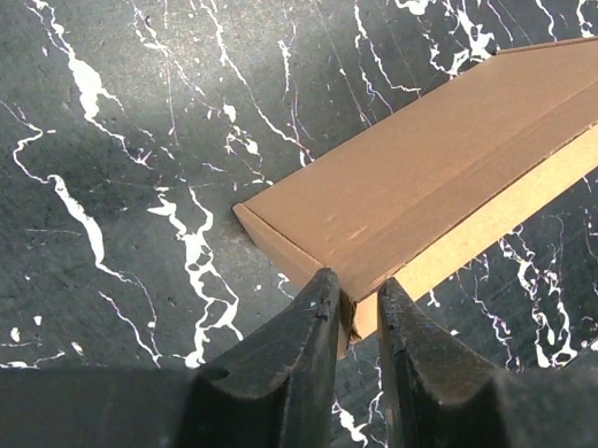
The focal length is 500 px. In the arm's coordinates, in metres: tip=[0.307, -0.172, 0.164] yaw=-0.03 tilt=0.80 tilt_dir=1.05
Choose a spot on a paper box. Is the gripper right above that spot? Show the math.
Paper box: at (483, 154)
Where the gripper would land: (287, 230)
Gap right in the image: about 0.072 m
Gap up in the image: about 0.032 m
Image right, in the arm's axes = (cos(yaw), sin(yaw)) = (cos(-0.03), sin(-0.03)) = (1.000, -0.030)
Image up, in the arm's axes = (-sin(yaw), cos(yaw)) = (0.030, 1.000)
Move = gap right * image right + gap up * image up = 0.072 * (1.000, -0.030) + 0.032 * (0.030, 1.000) = (0.073, 0.030) m
New position = tip + move = (0.307, -0.172) + (0.073, 0.030) = (0.380, -0.142) m
Length of the move = sqrt(0.073^2 + 0.030^2) = 0.079 m
Lined up (within 0.02 m)? 0.079 >= 0.02, so no
